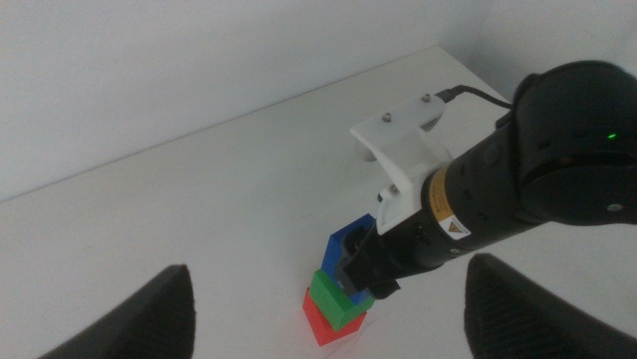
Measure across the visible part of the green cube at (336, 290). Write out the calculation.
Physical span ≈ 5.9 cm
Edges: (321, 269), (356, 317)
Apparent span = √((356 − 321)² + (317 − 269)²) = 59 px
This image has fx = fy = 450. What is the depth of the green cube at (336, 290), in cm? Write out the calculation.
Depth = focal length × physical span / apparent span = 450 × 5.9 / 59 = 45.0 cm
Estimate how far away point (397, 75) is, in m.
0.845
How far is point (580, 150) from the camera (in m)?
0.192
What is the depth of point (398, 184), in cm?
29.8
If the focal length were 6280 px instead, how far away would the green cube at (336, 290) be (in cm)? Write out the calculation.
Depth = focal length × physical span / apparent span = 6280 × 5.9 / 59 = 628.0 cm
